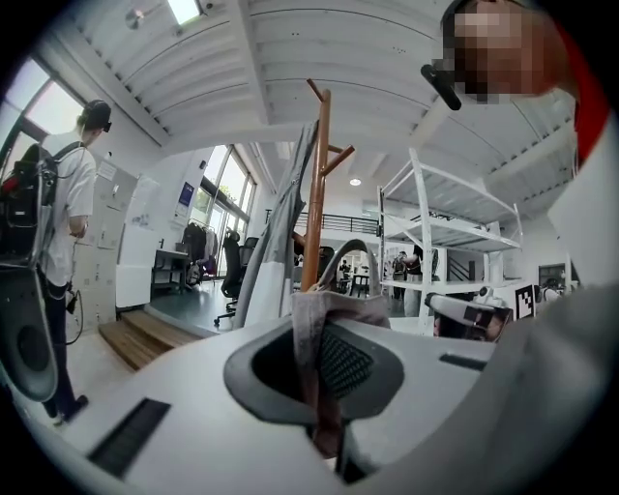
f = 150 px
The camera sees the coat stand at (316, 192) at a depth of 0.3 meters.
Between the spot at pixel (198, 326) and the coat stand at (316, 192), the distance is 1.7 meters.
The spot at pixel (178, 246) has a depth from the camera of 2.2 meters.
In this image, the depth of the spot at pixel (198, 326) is roughly 1.2 meters.
